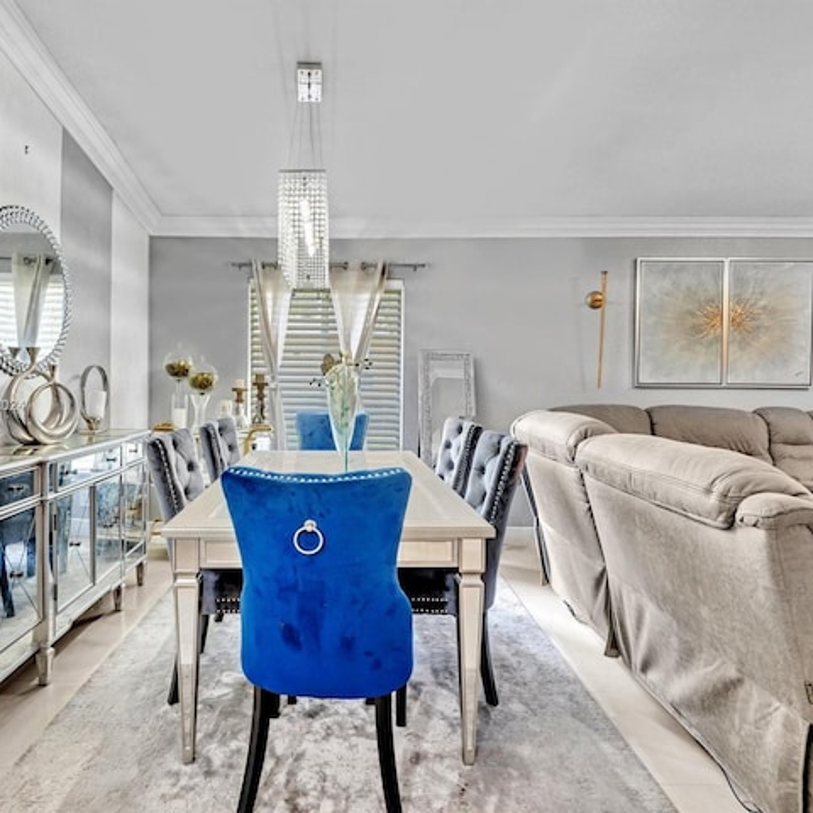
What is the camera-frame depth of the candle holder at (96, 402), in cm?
320.7
